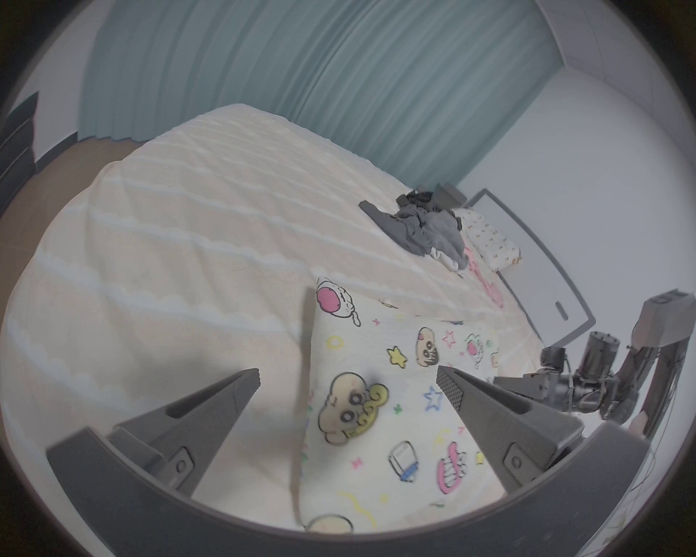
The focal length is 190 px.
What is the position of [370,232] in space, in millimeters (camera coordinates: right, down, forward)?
(49, -95, 379)

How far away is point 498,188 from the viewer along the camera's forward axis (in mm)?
1333

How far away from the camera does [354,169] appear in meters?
0.669

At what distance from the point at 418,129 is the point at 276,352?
1724mm

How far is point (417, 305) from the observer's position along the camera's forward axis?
30.3 centimetres

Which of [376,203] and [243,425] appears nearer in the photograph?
[243,425]

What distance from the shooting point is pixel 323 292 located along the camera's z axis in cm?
16.5

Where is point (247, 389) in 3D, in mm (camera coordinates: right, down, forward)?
(-49, 55, 78)

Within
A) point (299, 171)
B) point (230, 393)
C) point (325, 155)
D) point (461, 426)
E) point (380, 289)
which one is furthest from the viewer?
point (325, 155)

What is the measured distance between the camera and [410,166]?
4.791 ft

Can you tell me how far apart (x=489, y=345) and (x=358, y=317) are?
235 mm

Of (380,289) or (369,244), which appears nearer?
(380,289)

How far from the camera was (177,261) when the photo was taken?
13.6cm

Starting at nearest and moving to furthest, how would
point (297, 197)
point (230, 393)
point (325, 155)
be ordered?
point (230, 393) → point (297, 197) → point (325, 155)

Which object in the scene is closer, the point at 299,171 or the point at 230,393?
the point at 230,393

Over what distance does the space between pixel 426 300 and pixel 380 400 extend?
0.834ft

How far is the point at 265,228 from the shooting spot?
224 mm

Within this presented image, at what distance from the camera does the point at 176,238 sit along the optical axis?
14.6 centimetres

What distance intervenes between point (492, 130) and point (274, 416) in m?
2.385

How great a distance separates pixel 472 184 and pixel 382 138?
1063 mm

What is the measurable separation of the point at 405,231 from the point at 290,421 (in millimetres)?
411

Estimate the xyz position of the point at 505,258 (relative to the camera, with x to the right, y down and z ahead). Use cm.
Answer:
(116.2, -14.9, 112.5)

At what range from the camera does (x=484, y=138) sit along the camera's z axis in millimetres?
1295
